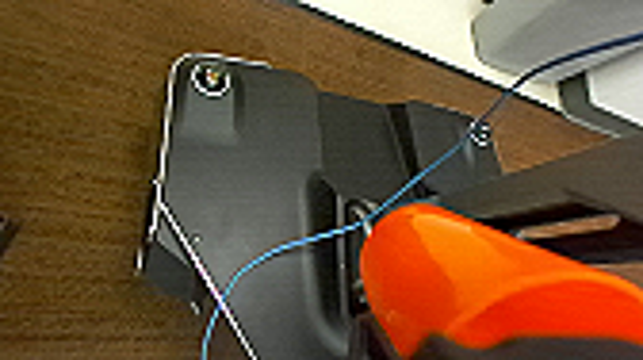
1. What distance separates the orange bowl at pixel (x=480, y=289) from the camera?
12.1 cm
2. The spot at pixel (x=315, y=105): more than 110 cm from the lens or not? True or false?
false
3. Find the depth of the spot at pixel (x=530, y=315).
14.8 cm
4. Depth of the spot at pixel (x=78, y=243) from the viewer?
55.3 cm
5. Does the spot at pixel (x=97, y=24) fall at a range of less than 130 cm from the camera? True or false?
true
